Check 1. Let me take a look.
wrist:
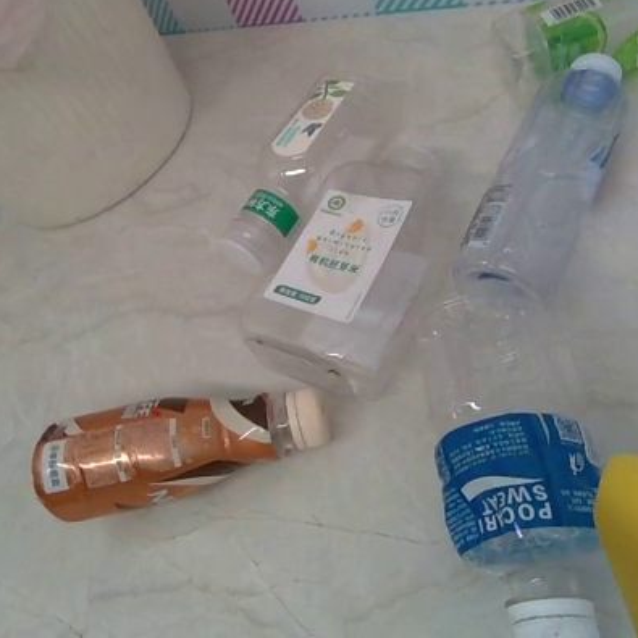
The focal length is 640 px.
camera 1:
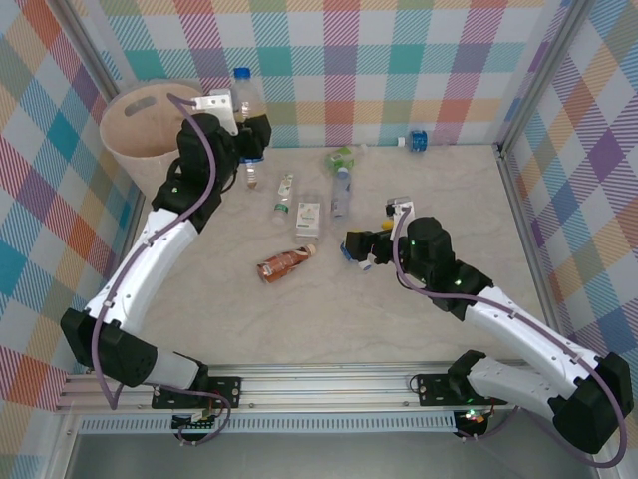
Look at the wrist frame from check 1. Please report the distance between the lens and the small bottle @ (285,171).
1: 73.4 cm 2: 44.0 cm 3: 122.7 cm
2
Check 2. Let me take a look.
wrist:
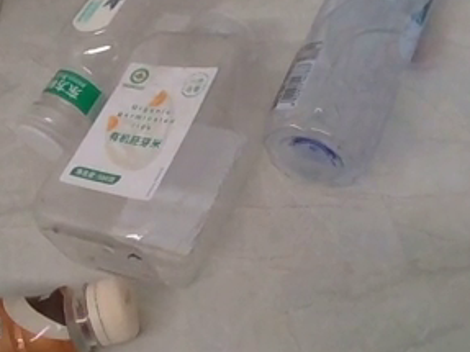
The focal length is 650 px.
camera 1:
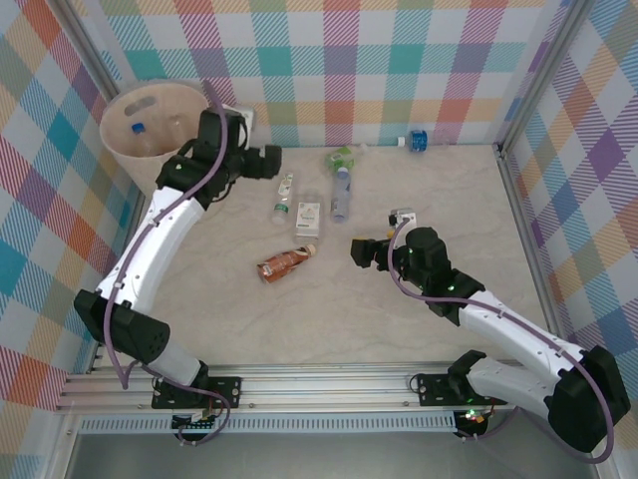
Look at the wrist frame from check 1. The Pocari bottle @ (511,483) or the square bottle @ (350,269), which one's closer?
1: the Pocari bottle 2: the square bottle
1
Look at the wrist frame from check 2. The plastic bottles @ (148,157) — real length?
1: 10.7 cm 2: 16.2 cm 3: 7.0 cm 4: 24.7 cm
2
